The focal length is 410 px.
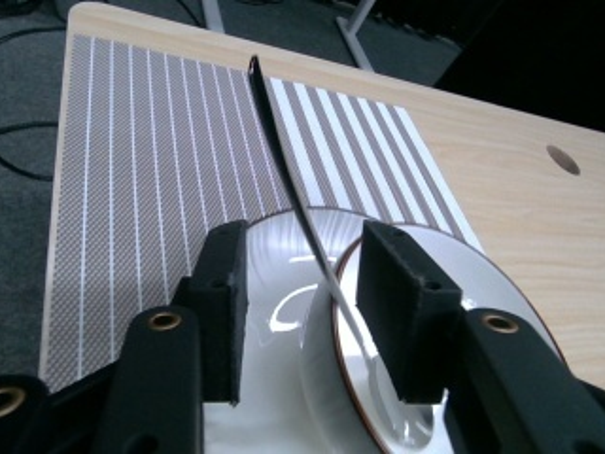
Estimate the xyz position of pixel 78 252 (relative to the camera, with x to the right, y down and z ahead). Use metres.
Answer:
(-0.109, 0.012, 0.190)

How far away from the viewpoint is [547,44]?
60.53 inches

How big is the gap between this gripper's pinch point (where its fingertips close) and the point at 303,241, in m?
0.105

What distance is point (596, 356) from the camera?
326mm

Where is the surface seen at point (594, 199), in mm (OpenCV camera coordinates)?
(335, -32, 499)

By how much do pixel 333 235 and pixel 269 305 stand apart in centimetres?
5.0

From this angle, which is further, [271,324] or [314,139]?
[314,139]

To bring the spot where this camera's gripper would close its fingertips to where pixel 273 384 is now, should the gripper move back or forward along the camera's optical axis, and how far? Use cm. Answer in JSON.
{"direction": "forward", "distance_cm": 7.2}

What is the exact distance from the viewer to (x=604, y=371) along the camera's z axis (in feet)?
1.050

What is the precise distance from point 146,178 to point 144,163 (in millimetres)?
12

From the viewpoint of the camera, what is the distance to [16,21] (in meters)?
1.142

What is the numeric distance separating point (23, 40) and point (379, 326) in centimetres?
142.5

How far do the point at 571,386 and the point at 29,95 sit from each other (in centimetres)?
127.3

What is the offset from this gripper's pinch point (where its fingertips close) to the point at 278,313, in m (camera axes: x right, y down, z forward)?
(-0.012, 0.035, 0.089)

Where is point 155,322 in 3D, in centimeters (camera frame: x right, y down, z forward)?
(-2.4, 1.6, 6.5)

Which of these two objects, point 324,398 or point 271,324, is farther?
point 271,324

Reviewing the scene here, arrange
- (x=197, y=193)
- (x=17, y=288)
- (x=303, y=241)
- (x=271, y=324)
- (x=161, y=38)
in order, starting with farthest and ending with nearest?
(x=17, y=288) > (x=161, y=38) > (x=197, y=193) > (x=303, y=241) > (x=271, y=324)

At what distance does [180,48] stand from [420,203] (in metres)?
0.229

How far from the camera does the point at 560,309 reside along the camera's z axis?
0.341 m

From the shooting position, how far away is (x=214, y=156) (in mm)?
267

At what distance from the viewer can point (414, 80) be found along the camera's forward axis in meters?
2.165

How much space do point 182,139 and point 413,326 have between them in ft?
0.738

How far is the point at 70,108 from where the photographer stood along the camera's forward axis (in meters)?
0.237

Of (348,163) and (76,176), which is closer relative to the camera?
(76,176)

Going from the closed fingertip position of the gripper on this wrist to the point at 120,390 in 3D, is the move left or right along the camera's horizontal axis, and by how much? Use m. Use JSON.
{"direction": "left", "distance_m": 0.023}

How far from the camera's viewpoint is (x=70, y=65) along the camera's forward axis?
0.845 ft

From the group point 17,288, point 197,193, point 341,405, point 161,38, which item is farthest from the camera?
point 17,288
